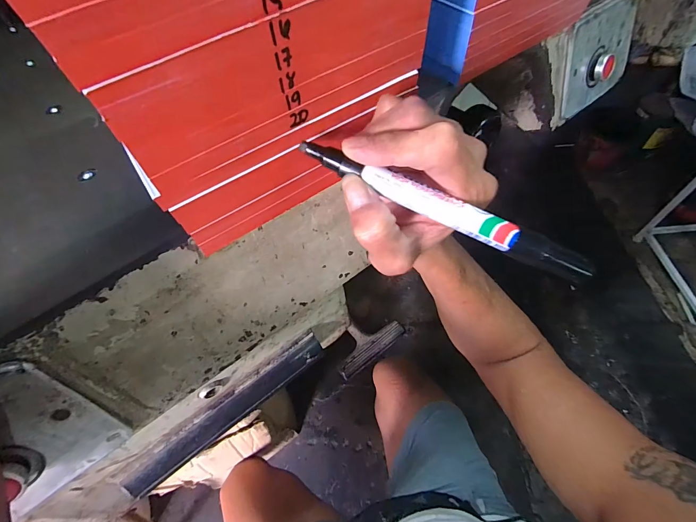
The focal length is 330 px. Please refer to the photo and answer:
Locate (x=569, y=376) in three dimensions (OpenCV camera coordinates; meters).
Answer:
(0.210, 0.109, 0.316)

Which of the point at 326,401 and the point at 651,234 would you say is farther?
the point at 651,234

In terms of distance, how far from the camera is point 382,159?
163 mm

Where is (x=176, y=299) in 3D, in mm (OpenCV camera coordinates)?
(-113, 25, 220)

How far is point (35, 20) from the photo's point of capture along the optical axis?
0.318ft

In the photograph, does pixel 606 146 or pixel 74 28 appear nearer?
pixel 74 28

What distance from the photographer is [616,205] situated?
127.6cm

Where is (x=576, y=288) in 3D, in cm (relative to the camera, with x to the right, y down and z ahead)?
(75.6, 9.0, 110.6)

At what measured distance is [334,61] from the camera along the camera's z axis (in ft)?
0.54

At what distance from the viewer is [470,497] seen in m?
0.56

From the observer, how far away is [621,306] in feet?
3.51

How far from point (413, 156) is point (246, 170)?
0.09 m

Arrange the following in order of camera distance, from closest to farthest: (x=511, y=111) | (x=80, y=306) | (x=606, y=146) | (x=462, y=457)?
(x=80, y=306), (x=511, y=111), (x=462, y=457), (x=606, y=146)

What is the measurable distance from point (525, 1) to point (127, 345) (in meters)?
0.38

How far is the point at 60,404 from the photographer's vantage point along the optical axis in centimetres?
20.2

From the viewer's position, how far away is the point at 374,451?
89.5 centimetres

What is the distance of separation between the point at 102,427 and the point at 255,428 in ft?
1.62

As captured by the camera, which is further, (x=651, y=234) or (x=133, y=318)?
(x=651, y=234)

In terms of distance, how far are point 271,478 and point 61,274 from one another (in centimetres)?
60.8

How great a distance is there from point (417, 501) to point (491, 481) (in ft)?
0.47

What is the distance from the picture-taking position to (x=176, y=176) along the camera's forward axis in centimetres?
15.7

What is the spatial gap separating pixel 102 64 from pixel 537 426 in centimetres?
37.8

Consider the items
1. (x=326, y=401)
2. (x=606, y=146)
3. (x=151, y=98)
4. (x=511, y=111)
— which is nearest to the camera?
(x=151, y=98)
